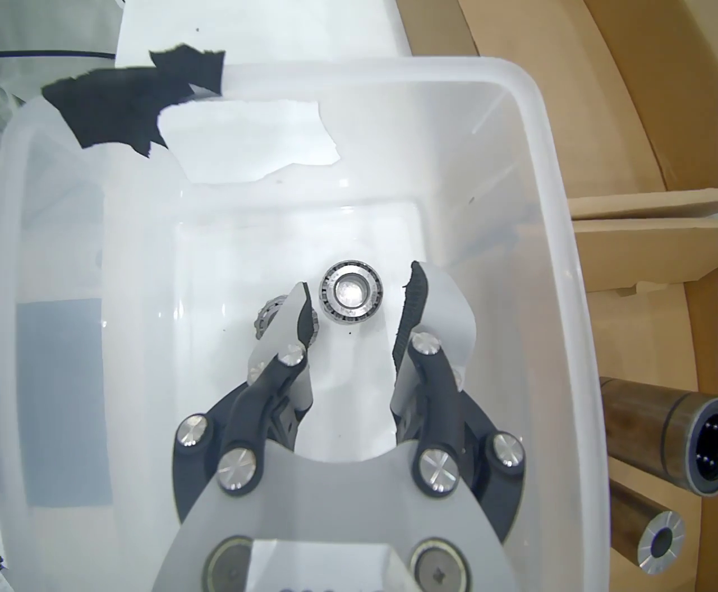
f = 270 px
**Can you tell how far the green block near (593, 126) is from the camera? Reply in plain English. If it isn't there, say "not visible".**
not visible

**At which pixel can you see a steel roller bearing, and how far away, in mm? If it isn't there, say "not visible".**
(351, 293), 174 millimetres

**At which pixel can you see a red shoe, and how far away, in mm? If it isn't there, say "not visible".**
not visible

